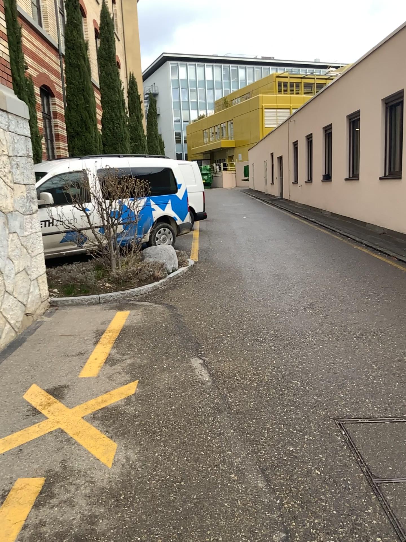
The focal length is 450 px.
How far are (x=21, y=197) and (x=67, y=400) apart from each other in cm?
239

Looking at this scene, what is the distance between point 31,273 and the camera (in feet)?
15.7

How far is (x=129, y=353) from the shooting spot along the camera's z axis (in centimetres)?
390

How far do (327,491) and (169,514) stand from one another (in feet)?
2.54

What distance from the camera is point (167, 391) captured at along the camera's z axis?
3225 mm

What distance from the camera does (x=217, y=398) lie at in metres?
3.12

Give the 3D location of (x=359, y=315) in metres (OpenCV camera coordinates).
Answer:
(1.68, 0.54, 4.81)

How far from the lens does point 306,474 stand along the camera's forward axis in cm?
231

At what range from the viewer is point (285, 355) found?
378 centimetres

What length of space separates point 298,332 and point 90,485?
101 inches

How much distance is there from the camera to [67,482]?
7.48 feet

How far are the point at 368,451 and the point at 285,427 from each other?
48 cm

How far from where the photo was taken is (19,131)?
4566 mm

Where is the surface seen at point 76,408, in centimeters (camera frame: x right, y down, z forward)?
(-79, 90, 282)

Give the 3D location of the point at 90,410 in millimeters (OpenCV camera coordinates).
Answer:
(-709, 929, 2869)

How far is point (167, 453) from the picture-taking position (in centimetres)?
251

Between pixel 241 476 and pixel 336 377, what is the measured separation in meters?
1.38

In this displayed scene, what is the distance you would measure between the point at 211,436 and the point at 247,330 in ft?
5.85
